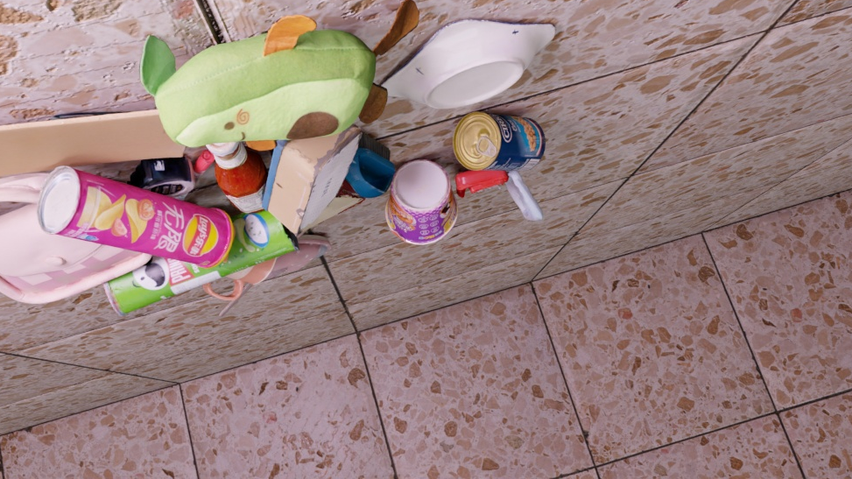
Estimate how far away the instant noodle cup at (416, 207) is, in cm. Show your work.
Edge pixels: (420, 159), (420, 245)
Real span parallel to the image plane ~ 12.5 cm
Span in the image = 245 - 159 = 86 px
Focal length ~ 800 px
Depth = focal length * real span / span in the image = 800 * 12.5 / 86 = 116.3 cm
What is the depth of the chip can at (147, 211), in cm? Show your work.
Edge pixels: (40, 196), (232, 238)
Real span parallel to the image plane ~ 21.1 cm
Span in the image = sqrt((232 - 40)**2 + (238 - 196)**2) = 197 px
Depth = focal length * real span / span in the image = 800 * 21.1 / 197 = 85.7 cm
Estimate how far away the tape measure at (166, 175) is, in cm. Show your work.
Edge pixels: (135, 168), (195, 185)
Real span parallel to the image plane ~ 7.0 cm
Span in the image = sqrt((195 - 135)**2 + (185 - 168)**2) = 62 px
Depth = focal length * real span / span in the image = 800 * 7.0 / 62 = 90.3 cm
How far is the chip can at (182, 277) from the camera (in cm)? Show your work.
Edge pixels: (107, 297), (286, 229)
Real span parallel to the image plane ~ 24.1 cm
Span in the image = sqrt((286 - 107)**2 + (297 - 229)**2) = 191 px
Depth = focal length * real span / span in the image = 800 * 24.1 / 191 = 100.9 cm
